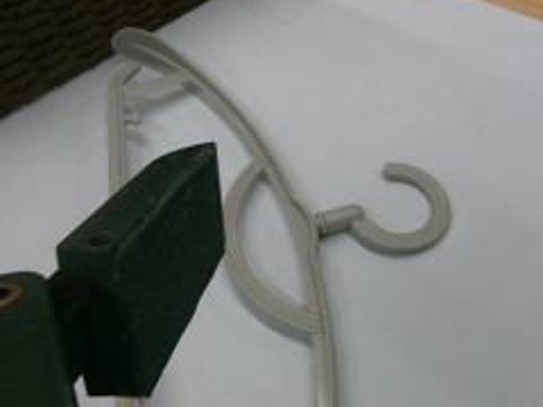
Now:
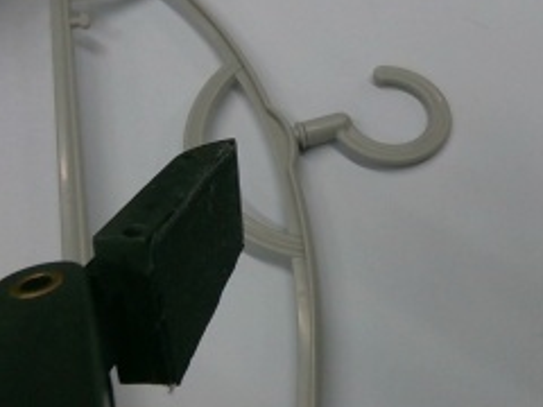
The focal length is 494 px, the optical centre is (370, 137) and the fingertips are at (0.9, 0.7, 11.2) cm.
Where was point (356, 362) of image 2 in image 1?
out of view
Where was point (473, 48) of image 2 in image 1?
[471, 147]
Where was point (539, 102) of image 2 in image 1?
[530, 196]
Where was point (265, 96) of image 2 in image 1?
[290, 187]
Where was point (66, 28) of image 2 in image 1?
[120, 124]
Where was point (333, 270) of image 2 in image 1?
[348, 345]
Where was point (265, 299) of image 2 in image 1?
[287, 371]
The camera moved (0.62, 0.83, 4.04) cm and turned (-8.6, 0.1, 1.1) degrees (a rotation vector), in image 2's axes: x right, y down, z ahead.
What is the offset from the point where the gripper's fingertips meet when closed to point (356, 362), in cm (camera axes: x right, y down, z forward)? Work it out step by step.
Match in image 1: out of view, so can't triangulate
Depth ≈ 18.7 cm
Right of the camera = (x - centre x) · depth / focal length = (356 - 370) · 18.7 / 494 = -0.5 cm
Down from the camera = (y - centre y) · depth / focal length = (362 - 137) · 18.7 / 494 = 8.5 cm
From the fingertips = (right, down, depth) - fingertips = (-0.5, 8.5, 18.7) - (0.9, 0.7, 11.2) = (-1.4, 7.8, 7.5) cm
Would the fingertips close on that exact spot? no
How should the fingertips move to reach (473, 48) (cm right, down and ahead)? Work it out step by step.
Match in image 1: (471, 147)
Lens distortion: small
Without the rotation = (471, 147) rotated by (8.6, -0.1, -1.1) degrees = (470, 71)
Parallax in y = 71 - 48 = 23 px
Pixels from centre = 71 - 137 = -66 px
Depth = (focal length · move down - pixels from centre · move ahead) / parallax = (494 · 0.83 - (-66) · 4.04) / 23 = (410.02 - (-266.64)) / 23 = 676.66 / 23 = 29.4 cm
Right of the camera = (x - centre x) · depth / focal length = (473 - 370) · 29.4 / 494 = 6.1 cm
Down from the camera = (y - centre y) · depth / focal length = (48 - 137) · 29.4 / 494 = -5.3 cm
From the fingertips = (right, down, depth) - fingertips = (6.1, -5.3, 29.4) - (0.9, 0.7, 11.2) = (5.2, -6.0, 18.2) cm
Would the fingertips close on that exact spot? no
